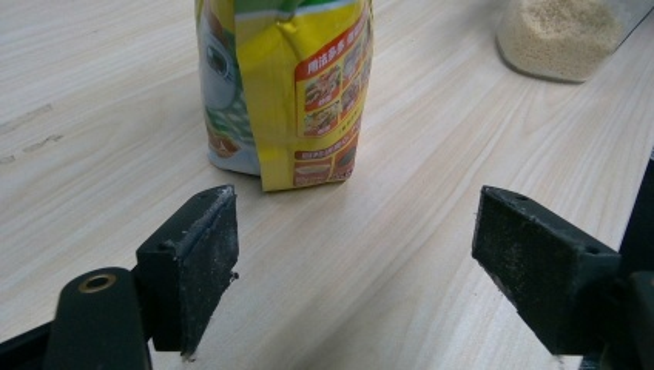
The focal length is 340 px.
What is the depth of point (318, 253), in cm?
15.8
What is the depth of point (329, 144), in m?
0.142
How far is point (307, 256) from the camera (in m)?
0.157
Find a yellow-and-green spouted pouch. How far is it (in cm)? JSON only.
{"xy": [298, 85], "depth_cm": 10.9}
